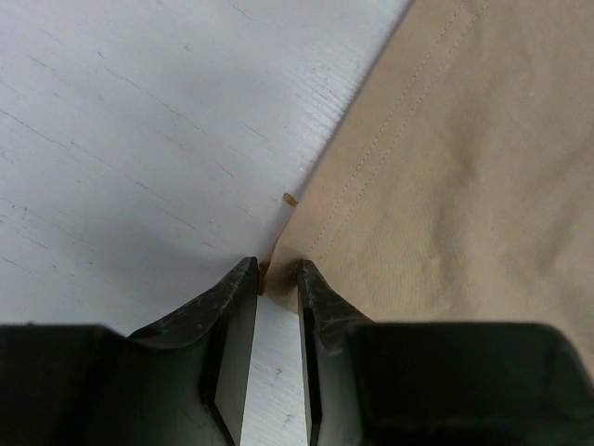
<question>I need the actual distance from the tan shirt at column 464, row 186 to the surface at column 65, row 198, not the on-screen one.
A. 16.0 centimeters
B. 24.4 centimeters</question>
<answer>A</answer>
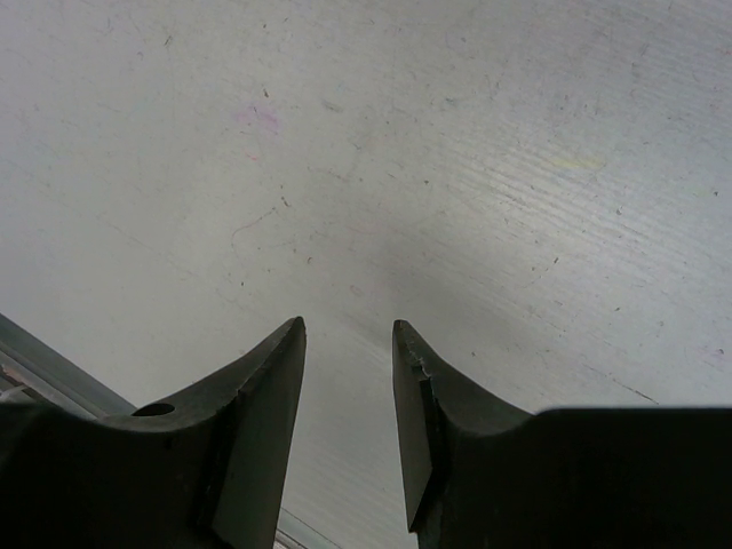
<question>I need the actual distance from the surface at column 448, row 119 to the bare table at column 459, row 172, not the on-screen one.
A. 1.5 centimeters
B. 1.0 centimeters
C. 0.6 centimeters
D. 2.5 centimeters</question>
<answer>D</answer>
